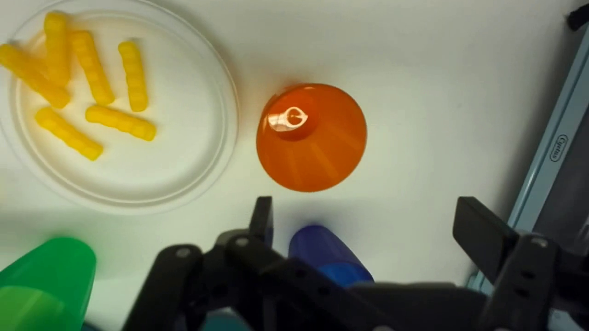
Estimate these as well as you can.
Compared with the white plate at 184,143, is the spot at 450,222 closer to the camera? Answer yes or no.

No.

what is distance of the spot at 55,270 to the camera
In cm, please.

26.8cm.

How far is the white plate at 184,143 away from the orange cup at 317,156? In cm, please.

12.7cm.

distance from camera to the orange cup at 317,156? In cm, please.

24.3cm.

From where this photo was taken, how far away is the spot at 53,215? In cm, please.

30.4cm.

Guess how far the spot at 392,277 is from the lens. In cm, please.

40.7cm.

